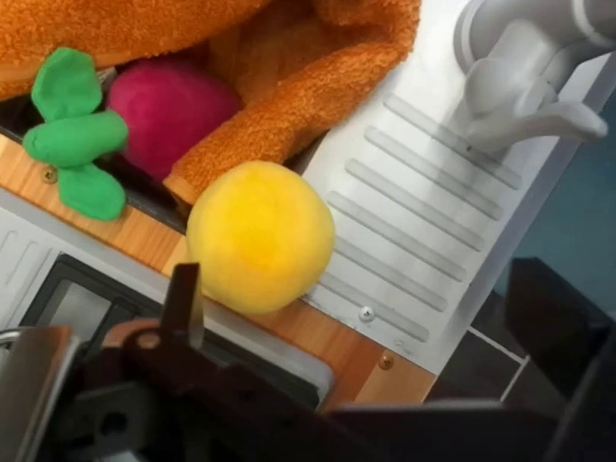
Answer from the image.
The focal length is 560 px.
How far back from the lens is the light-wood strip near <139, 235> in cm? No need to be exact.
~26cm.

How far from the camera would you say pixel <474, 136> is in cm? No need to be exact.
~23cm.

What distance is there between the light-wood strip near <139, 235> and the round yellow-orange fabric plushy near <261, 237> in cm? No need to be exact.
~8cm.

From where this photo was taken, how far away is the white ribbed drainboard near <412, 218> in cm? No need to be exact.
~28cm.

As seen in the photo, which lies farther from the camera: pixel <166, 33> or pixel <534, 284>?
Pixel <166, 33>.

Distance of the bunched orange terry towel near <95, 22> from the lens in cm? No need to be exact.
~22cm.

